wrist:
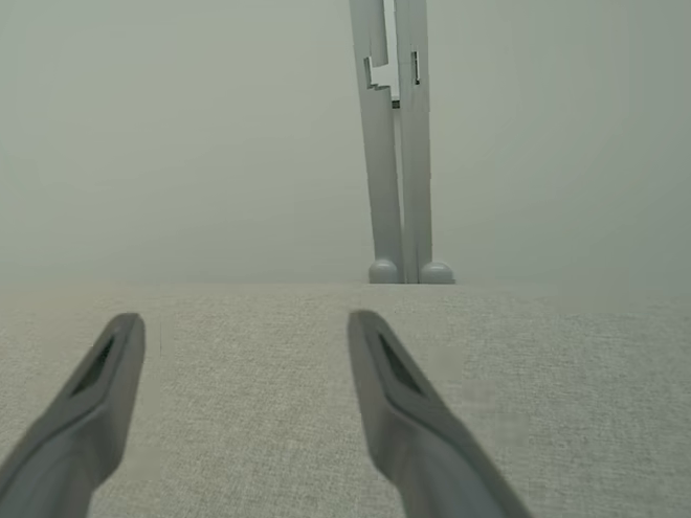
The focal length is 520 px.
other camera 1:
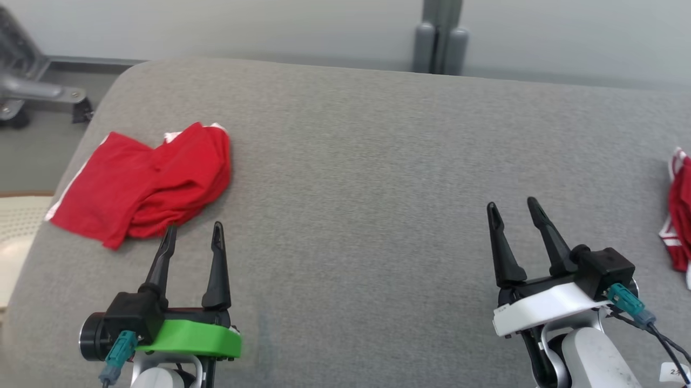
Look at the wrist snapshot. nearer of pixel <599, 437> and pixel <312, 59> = Pixel <599, 437>.
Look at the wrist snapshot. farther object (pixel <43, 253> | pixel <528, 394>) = Pixel <43, 253>.
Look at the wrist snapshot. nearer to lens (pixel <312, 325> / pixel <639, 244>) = Pixel <312, 325>.
